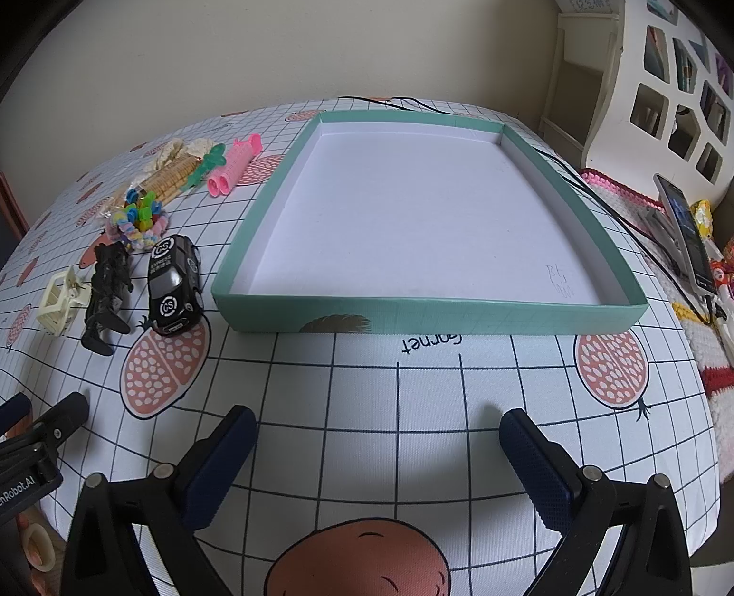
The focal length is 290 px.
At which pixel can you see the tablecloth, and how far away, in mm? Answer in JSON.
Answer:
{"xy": [370, 384], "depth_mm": 122}

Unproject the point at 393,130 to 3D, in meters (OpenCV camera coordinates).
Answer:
(0.030, -0.203, 0.312)

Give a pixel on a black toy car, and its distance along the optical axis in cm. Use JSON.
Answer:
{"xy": [173, 285], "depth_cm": 13.4}

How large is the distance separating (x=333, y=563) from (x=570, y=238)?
25.2cm

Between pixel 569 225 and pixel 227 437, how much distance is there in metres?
0.26

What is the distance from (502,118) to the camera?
0.42 meters

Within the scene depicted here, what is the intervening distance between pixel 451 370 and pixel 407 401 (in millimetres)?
25

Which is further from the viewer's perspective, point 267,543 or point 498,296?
point 498,296

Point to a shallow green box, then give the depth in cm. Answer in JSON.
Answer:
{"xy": [432, 313], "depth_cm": 12.0}

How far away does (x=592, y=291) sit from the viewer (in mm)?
153

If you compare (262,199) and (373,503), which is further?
(262,199)

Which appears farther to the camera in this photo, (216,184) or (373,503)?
(216,184)

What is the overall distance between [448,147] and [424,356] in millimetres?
256

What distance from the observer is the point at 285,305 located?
0.12 meters

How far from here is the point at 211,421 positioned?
110 millimetres

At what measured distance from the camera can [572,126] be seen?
1.479 feet

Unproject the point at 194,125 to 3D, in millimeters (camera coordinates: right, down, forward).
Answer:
(-381, -394, 483)

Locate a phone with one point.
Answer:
(684, 228)

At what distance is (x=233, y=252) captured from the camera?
0.14 meters

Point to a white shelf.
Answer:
(665, 85)

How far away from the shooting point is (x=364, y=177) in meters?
0.23

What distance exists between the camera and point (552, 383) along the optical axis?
4.60 inches
